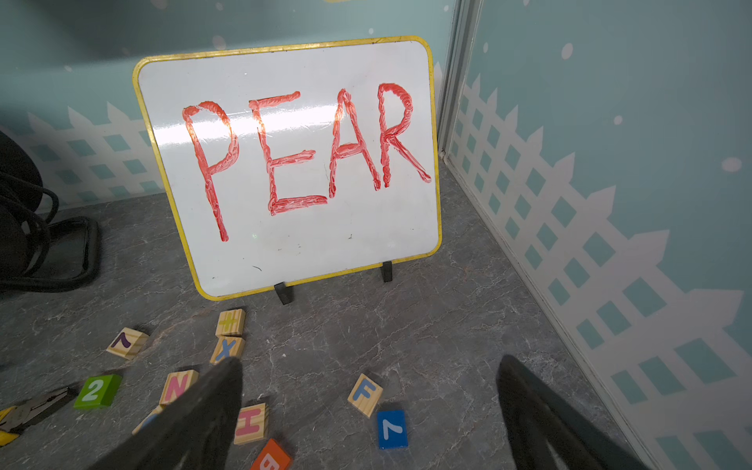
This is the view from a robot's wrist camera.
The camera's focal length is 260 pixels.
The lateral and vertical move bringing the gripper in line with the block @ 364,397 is 0.8 cm left and 20.3 cm down.
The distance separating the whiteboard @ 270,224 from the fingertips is 29.7 cm.
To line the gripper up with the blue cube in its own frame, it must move 20.9 cm down.
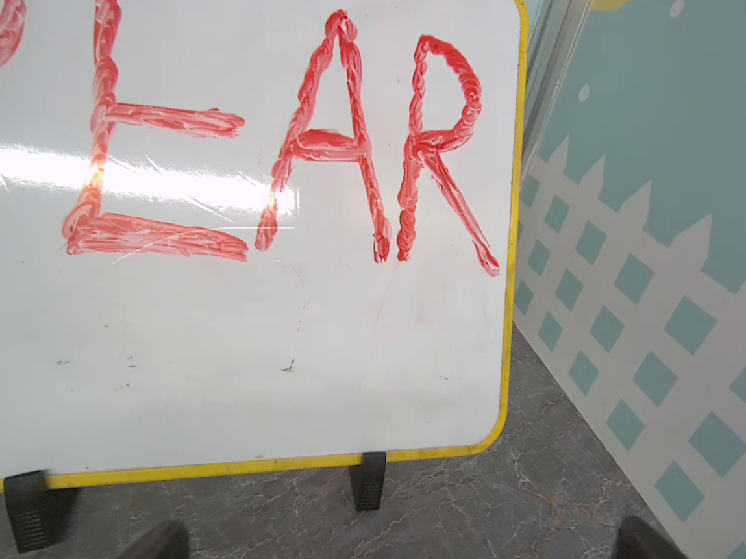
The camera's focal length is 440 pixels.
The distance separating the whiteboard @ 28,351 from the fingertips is 19.2 cm.
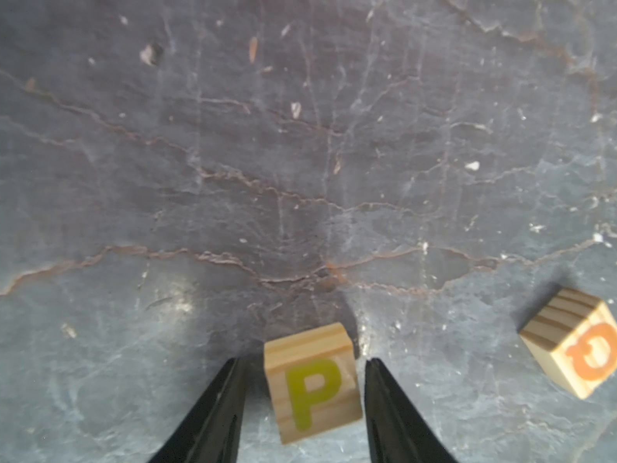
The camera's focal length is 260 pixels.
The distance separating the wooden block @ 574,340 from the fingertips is 10.7 cm.
